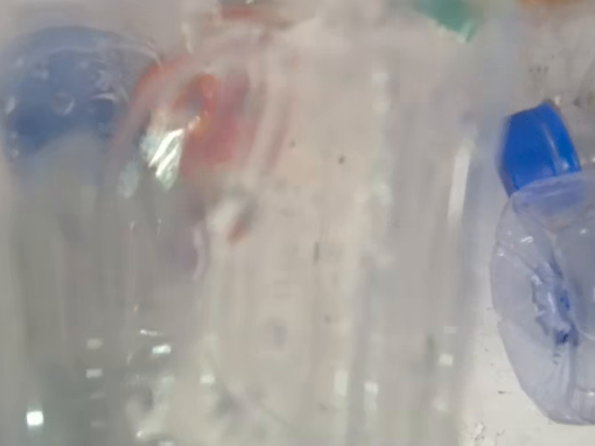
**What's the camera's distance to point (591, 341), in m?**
roughly 0.158m

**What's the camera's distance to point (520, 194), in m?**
roughly 0.185m

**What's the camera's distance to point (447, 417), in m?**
roughly 0.237m

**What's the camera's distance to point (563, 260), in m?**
roughly 0.165m

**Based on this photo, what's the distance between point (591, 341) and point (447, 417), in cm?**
roughly 9.0cm

